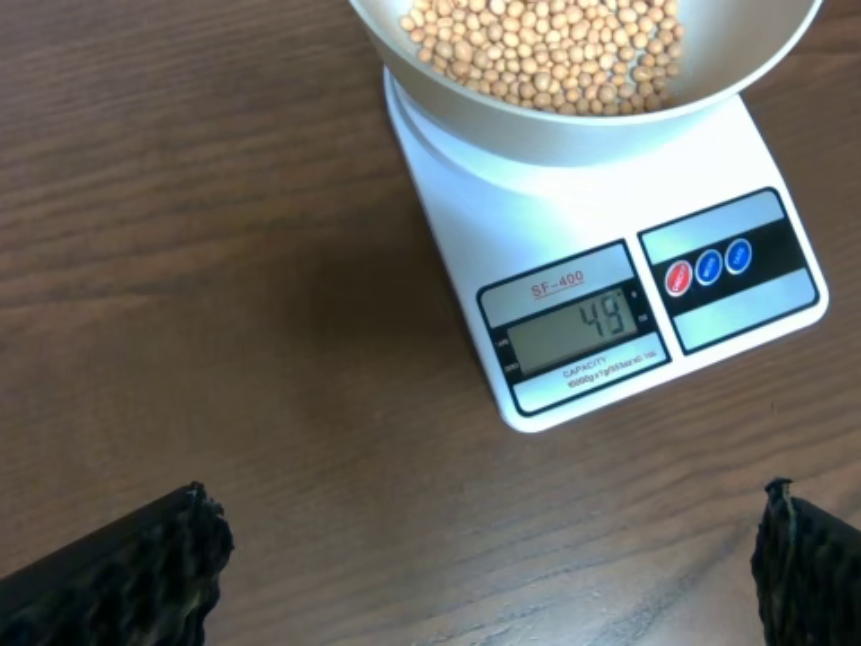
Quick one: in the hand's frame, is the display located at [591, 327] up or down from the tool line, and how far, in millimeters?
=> down by 35 mm
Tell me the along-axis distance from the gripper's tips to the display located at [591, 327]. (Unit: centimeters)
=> 14.4 cm
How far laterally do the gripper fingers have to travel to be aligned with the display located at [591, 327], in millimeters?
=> right by 39 mm
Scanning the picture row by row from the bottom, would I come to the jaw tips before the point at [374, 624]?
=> no
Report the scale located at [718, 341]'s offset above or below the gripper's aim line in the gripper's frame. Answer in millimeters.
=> down by 42 mm
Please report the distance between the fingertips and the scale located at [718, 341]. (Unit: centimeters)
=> 17.8 cm
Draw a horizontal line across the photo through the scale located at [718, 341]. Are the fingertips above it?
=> no
